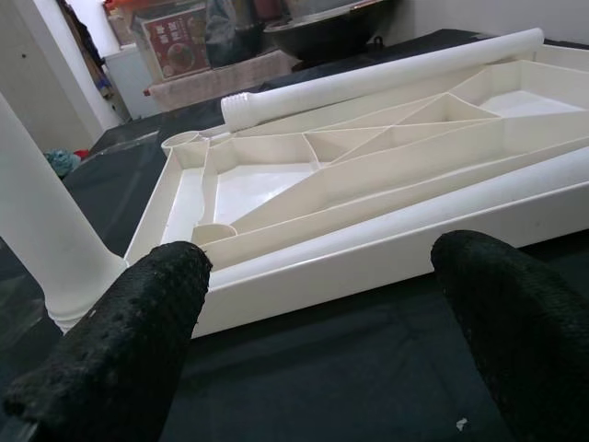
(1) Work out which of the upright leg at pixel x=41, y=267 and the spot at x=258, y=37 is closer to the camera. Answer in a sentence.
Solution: The nearer one is the upright leg at pixel x=41, y=267.
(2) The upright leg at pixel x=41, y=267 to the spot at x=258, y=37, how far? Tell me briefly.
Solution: About 125.8 cm apart.
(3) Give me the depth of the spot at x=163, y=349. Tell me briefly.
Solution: Roughly 7.2 cm from the viewpoint.
